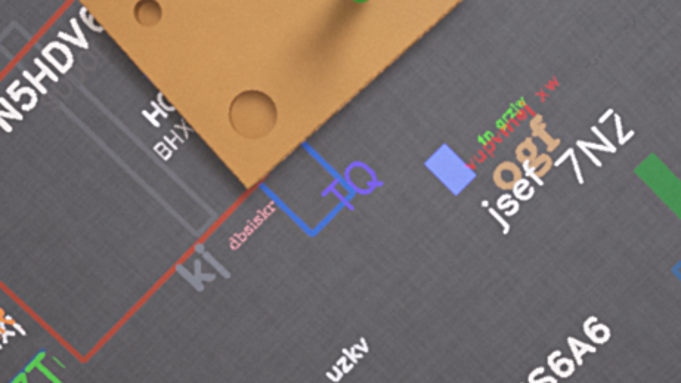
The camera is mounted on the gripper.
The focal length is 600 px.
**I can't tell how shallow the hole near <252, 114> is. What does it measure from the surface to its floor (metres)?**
0.004

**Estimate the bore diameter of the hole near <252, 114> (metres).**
0.016

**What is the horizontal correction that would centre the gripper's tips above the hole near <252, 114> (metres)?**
0.069

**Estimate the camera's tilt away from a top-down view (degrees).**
6

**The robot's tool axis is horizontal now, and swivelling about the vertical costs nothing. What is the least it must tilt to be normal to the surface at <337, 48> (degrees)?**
90

